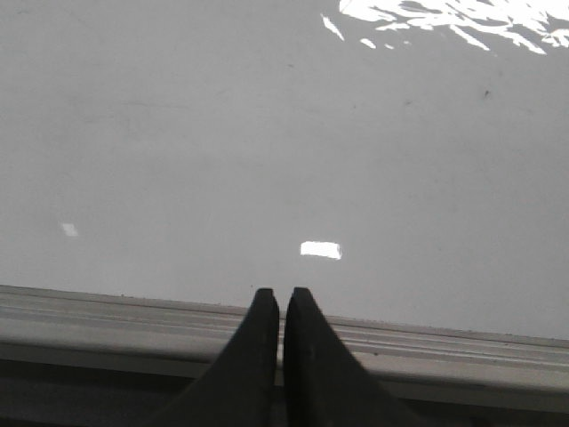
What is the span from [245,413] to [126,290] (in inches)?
4.71

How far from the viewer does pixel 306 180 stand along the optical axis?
0.617 ft

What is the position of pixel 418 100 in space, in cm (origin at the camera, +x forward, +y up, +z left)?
(20.2, 4.3, -6.1)

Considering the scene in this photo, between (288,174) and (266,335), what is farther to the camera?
(288,174)

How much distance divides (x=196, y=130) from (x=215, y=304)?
7.4cm

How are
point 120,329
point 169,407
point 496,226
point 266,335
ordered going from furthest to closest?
point 496,226
point 120,329
point 266,335
point 169,407

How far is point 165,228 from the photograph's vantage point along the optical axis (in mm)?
176

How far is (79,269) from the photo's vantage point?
0.170m

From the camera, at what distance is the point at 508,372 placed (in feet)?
0.548

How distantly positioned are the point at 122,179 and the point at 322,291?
9.4 centimetres

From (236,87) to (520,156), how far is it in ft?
0.429

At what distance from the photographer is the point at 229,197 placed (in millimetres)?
182

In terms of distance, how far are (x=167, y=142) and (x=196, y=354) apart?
3.43 inches

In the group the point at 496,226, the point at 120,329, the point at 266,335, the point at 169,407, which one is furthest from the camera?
the point at 496,226

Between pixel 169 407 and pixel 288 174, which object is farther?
pixel 288 174

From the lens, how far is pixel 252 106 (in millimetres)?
195

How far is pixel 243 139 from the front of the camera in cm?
19.1

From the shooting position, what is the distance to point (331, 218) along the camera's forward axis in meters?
0.184

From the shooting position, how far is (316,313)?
0.320 ft

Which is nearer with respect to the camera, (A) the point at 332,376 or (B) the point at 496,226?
(A) the point at 332,376

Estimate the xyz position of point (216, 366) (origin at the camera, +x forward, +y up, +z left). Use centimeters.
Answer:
(7.7, -3.0, 1.2)

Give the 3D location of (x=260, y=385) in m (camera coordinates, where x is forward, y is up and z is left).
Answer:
(0.071, -0.030, 0.004)

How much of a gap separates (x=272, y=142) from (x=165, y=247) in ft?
0.206
